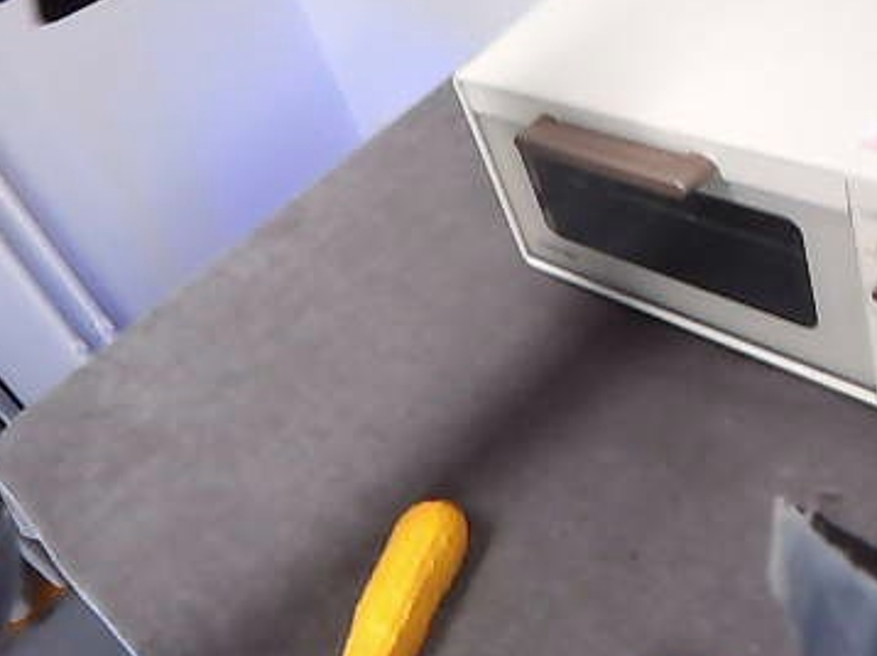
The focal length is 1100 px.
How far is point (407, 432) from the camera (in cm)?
80.3
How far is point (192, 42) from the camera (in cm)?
161.3
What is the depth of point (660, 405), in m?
0.735
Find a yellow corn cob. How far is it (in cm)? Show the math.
Position in the image: (407, 600)
Opposite edges: (366, 585), (435, 617)
Span in pixels = √((435 - 366)² + (617 - 585)²) = 76 px
Actual span ≈ 4.5 cm
Distance from the camera = focal length × actual span / span in pixels = 1100 × 4.5 / 76 = 65.1 cm
